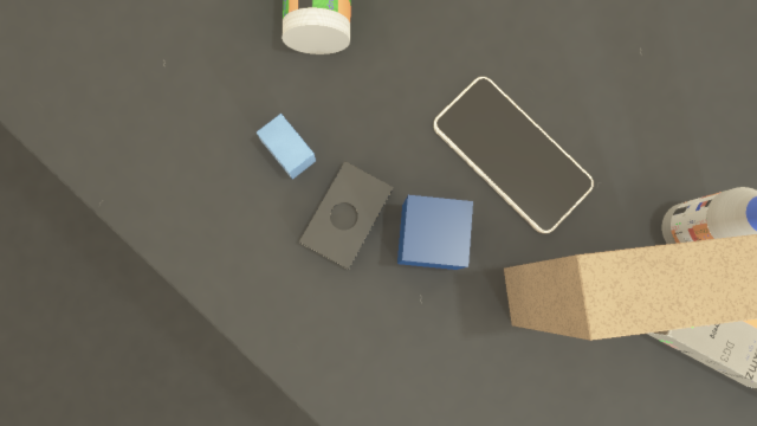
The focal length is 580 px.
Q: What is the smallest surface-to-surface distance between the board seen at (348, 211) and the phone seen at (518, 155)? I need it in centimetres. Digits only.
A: 6.6
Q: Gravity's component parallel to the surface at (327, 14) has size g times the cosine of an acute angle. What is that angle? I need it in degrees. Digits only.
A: 69
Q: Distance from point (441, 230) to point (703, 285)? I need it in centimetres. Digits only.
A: 19.0
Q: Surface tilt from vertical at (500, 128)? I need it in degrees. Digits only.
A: 90
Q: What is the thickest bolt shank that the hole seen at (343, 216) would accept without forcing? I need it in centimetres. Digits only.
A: 2.5
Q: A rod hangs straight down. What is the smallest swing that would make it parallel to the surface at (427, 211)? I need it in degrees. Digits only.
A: 90
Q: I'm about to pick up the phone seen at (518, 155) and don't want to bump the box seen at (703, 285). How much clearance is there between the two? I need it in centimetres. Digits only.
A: 2.7
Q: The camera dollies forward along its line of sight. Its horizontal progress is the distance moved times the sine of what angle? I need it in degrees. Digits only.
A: 9
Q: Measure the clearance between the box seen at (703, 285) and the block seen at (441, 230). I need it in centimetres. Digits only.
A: 4.2
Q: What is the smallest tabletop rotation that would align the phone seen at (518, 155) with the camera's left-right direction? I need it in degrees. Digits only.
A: 45
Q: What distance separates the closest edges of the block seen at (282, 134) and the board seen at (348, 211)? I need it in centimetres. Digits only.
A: 2.4
